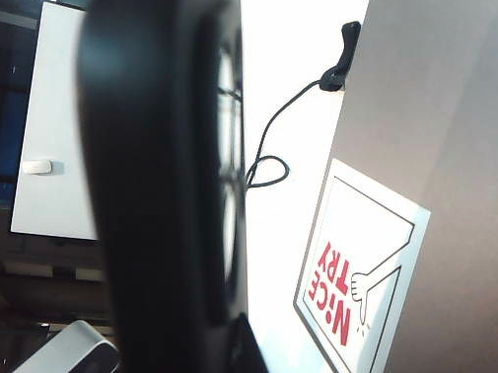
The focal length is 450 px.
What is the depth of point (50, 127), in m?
2.376
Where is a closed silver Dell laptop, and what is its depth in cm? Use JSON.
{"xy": [478, 70], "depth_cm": 16.0}
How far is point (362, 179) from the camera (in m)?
0.222
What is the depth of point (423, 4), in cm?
20.0
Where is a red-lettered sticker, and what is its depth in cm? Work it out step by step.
Location: (361, 277)
Edge pixels: (328, 360), (381, 185)
Apparent size = sqrt((381 - 328)^2 + (360 - 185)^2) = 183 px
Physical size: about 9.2 cm
Depth = focal length * physical size / apparent size = 450 * 9.2 / 183 = 22.6 cm
